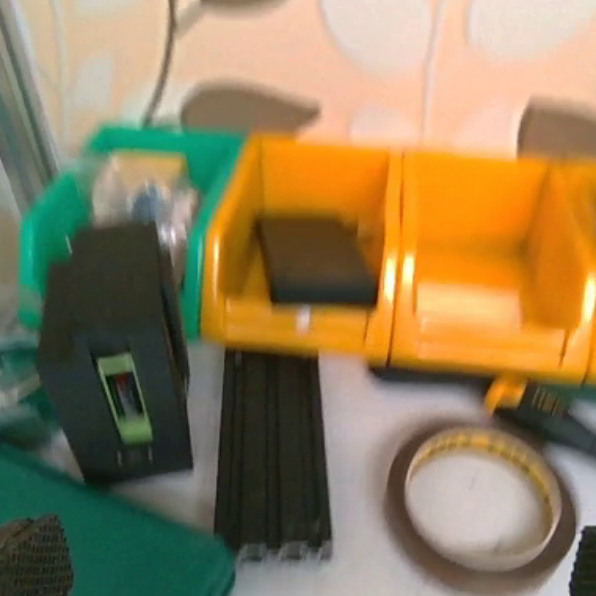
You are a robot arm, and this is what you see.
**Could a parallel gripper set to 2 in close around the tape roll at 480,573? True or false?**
false

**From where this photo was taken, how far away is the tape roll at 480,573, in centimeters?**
29.3 cm

